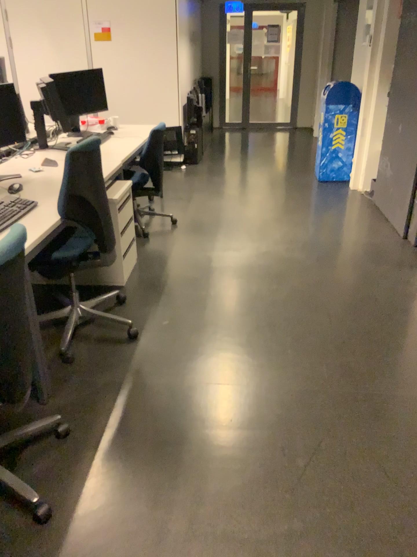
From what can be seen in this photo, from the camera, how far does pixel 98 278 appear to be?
120 inches

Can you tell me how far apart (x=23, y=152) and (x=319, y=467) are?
9.48ft

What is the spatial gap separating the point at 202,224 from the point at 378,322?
6.47ft

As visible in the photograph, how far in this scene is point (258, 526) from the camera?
5.12 feet

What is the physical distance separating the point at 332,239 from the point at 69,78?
2594mm

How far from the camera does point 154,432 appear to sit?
1.94m

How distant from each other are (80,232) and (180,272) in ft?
3.65

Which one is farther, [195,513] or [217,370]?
[217,370]

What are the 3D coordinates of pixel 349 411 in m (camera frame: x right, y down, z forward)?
(0.63, 0.61, 2.05)

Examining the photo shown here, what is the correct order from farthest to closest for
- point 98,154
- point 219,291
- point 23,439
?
point 219,291
point 98,154
point 23,439

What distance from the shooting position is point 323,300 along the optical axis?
2957 millimetres

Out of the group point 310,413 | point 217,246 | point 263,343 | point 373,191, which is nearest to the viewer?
point 310,413

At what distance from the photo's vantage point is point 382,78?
4.25 m

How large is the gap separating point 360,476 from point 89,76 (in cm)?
384

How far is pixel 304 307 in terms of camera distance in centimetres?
288

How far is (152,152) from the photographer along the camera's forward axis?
3.95 m

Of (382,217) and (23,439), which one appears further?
(382,217)

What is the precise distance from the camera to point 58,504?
64.6 inches

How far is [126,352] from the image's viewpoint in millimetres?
2471

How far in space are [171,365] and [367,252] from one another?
202 centimetres

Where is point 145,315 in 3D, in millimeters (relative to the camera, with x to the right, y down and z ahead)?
(-374, 259, 2801)

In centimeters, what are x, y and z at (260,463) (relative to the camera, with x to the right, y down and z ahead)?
(20, 74, 180)
